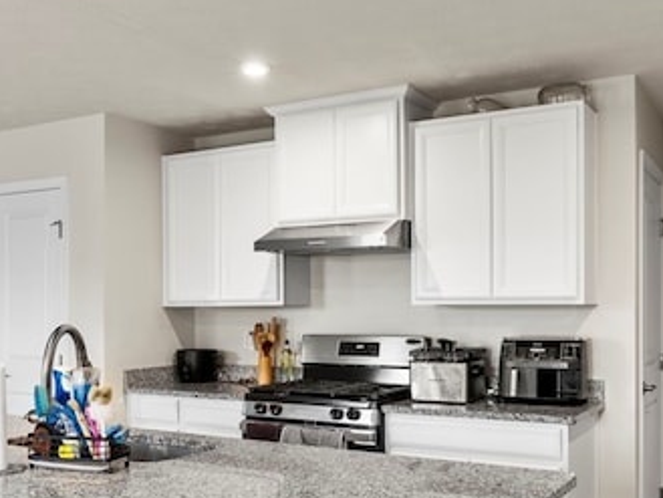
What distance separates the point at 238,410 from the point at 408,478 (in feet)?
7.36

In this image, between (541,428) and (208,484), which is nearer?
(208,484)

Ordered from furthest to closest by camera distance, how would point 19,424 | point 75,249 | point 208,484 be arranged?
1. point 75,249
2. point 19,424
3. point 208,484

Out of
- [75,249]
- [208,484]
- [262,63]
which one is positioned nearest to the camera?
[208,484]

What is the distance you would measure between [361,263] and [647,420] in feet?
5.64

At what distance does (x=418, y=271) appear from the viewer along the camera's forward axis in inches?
155

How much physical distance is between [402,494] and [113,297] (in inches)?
118

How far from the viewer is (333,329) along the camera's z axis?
14.8 feet

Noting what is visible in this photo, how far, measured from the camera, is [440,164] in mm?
3884

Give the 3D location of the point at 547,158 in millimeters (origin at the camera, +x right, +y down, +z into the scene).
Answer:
(971, -404, 3653)

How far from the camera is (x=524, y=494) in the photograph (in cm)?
180

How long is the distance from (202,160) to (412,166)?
1338mm

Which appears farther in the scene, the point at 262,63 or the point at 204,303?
the point at 204,303

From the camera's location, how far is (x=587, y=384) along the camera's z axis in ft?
12.2

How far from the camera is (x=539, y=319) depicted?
3947mm

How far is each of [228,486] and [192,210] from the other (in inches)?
118

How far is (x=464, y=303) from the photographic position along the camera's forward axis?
3.84 m

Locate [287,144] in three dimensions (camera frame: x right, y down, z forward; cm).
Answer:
(-23, -55, 424)

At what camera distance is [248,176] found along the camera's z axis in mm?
4499

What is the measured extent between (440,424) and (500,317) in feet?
2.61

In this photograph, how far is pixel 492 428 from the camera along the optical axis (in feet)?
11.1

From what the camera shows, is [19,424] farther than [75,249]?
No

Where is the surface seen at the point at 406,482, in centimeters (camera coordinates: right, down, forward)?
(18, 57, 192)
